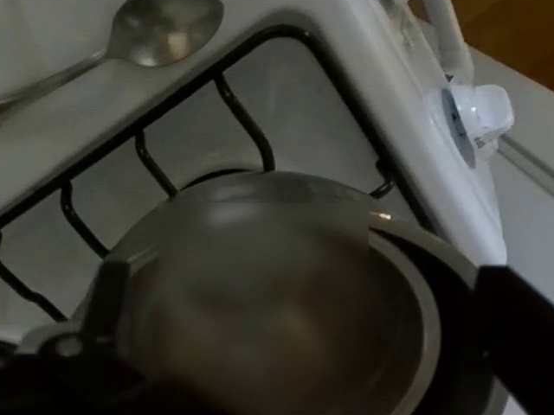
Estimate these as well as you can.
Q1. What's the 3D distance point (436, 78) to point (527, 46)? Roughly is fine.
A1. 1068 mm.

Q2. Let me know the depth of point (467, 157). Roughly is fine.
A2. 465 mm.

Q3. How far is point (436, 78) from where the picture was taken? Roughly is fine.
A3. 477 mm.

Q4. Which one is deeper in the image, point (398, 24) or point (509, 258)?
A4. Point (509, 258).

